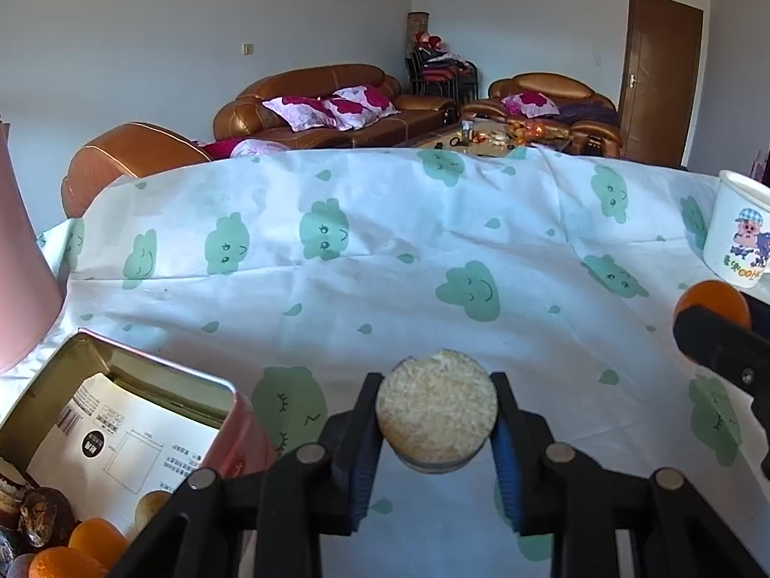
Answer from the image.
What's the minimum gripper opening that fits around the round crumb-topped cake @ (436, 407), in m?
Around 0.033 meters, I'd say.

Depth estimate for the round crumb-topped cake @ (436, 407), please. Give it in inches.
The camera is 3.7 inches from the round crumb-topped cake @ (436, 407).

